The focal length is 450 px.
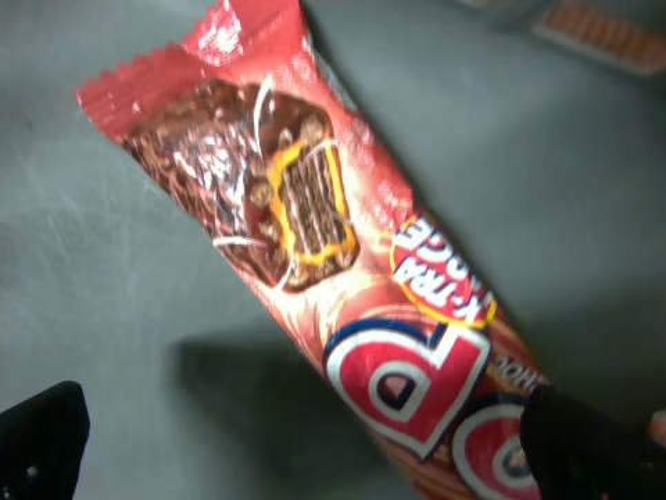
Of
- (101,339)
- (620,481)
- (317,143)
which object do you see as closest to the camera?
(620,481)

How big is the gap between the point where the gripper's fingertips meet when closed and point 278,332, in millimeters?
27

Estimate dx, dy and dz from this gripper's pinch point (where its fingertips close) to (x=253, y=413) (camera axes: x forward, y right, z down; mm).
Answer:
(26, -14, 11)

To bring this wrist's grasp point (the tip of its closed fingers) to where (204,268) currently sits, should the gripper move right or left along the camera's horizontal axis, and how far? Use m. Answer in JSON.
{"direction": "left", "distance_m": 0.025}

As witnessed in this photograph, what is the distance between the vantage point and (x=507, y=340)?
10.9 cm

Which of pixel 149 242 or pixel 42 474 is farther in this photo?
pixel 149 242

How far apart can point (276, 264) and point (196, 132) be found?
0.033 m

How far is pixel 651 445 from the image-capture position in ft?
0.236

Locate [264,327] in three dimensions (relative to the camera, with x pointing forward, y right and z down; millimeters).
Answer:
(117, -18, 20)

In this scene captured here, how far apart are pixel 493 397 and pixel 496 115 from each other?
6.6 centimetres

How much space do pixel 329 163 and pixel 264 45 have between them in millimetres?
29

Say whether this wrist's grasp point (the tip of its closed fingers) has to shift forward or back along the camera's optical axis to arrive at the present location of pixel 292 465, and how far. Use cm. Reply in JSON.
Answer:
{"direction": "forward", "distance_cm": 3.0}

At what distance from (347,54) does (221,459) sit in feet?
0.364

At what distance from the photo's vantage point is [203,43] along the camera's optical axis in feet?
0.314

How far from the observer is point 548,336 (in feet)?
0.393

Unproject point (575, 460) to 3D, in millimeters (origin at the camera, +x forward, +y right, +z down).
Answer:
(82, 43, 37)

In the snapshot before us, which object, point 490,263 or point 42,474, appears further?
point 490,263

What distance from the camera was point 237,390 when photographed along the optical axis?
120 millimetres

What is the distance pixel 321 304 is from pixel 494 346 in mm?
42

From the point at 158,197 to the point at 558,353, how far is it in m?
0.110

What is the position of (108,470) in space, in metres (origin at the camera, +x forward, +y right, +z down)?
(0.122, -0.063, 0.062)

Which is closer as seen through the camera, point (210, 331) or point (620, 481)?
point (620, 481)

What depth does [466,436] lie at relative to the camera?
0.104 meters

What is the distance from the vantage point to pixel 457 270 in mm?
105

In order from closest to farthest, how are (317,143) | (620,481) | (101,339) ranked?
(620,481) → (317,143) → (101,339)

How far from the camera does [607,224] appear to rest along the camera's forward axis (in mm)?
115

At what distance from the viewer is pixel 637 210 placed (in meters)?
0.115
